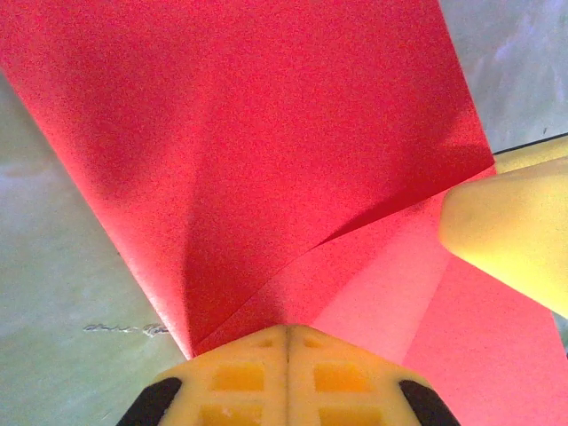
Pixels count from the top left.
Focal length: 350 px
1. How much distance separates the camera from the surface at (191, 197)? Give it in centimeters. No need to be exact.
7
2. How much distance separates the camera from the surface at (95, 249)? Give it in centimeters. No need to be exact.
6
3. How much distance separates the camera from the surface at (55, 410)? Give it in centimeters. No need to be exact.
6
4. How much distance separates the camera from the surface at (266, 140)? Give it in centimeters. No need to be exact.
8
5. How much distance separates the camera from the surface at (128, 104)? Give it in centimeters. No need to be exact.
6
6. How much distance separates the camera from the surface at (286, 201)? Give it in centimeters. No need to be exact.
9
